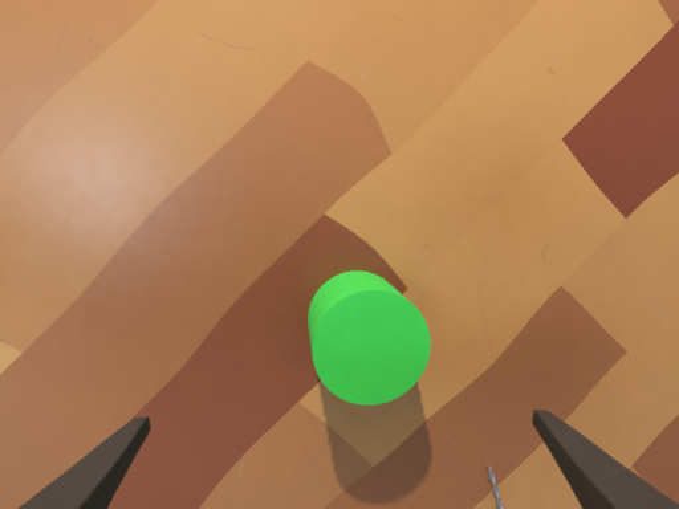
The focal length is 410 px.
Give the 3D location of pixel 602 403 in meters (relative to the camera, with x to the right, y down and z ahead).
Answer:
(0.143, 0.081, 0.222)

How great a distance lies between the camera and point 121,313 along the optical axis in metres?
0.185

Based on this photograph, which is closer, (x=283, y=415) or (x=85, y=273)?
(x=85, y=273)

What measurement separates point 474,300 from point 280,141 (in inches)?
4.76

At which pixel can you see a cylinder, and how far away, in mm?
(366, 338), 158 mm

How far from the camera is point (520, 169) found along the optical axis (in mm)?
198

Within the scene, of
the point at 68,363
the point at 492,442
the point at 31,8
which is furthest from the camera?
the point at 492,442

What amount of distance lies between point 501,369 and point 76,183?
21.9cm

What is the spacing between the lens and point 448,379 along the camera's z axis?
0.686ft

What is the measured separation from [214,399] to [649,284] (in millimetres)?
230

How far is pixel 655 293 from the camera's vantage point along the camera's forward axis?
8.52 inches

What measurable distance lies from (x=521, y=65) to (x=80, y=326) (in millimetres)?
234

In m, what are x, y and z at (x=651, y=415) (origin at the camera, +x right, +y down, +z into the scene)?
(0.173, 0.089, 0.227)

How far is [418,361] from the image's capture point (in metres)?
0.162

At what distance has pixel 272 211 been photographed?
18.7 centimetres

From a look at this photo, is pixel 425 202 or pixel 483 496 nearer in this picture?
pixel 425 202

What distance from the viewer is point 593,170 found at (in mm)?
202

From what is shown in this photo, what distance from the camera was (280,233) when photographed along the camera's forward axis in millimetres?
188
